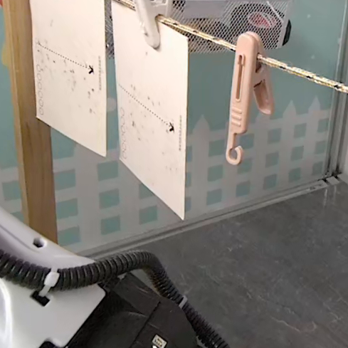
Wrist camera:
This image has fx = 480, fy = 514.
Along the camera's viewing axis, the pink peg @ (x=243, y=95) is 29.7 cm out.
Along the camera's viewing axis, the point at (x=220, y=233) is 85.2 cm out.
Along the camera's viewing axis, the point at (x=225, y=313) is 71.1 cm out.
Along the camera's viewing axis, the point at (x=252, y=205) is 91.9 cm out.
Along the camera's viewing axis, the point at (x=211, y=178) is 94.1 cm out.
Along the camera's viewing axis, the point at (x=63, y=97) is 48.1 cm out.
